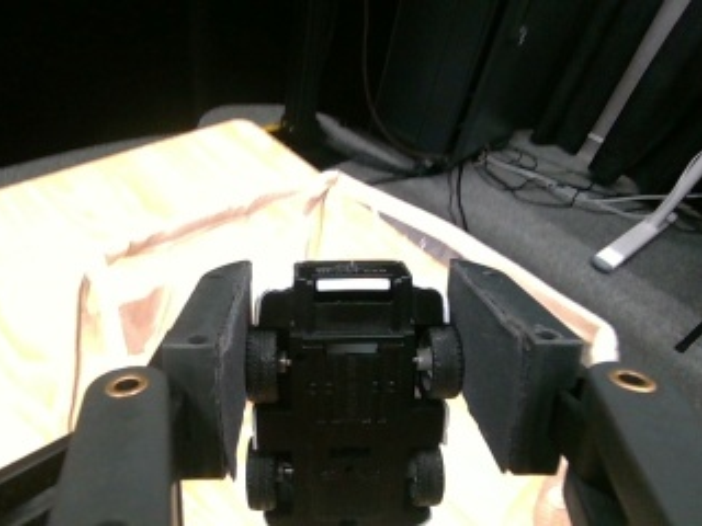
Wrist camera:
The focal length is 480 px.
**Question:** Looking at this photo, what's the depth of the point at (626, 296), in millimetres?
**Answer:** Close to 1435 millimetres.

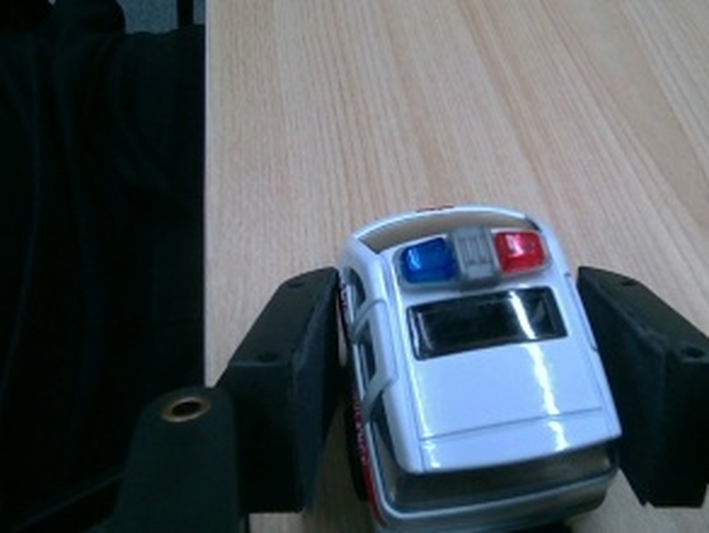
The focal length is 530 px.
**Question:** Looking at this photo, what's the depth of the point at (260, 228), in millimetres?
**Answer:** Close to 132 millimetres.

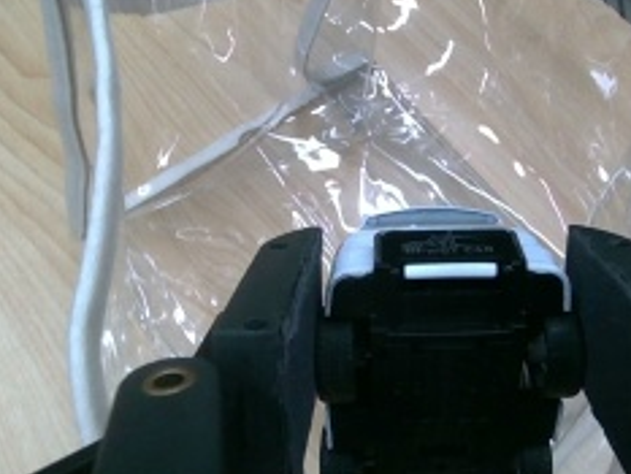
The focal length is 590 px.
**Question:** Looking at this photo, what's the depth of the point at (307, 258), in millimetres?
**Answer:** Close to 93 millimetres.

